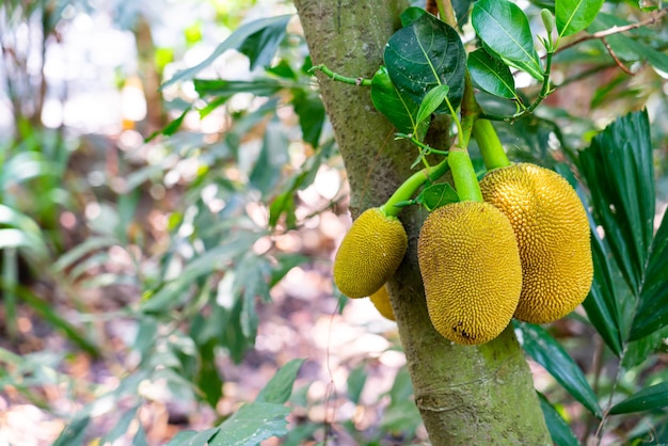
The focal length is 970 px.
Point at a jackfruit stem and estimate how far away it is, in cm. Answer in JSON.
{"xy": [413, 187], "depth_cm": 177.5}
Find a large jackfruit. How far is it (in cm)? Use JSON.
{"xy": [544, 238], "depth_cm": 170.2}
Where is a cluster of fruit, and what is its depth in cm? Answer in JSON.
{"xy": [481, 255], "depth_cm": 162.4}
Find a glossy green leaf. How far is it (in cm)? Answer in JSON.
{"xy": [622, 191], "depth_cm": 219.7}
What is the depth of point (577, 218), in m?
1.72
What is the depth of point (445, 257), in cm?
165.2
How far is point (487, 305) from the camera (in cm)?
161.8
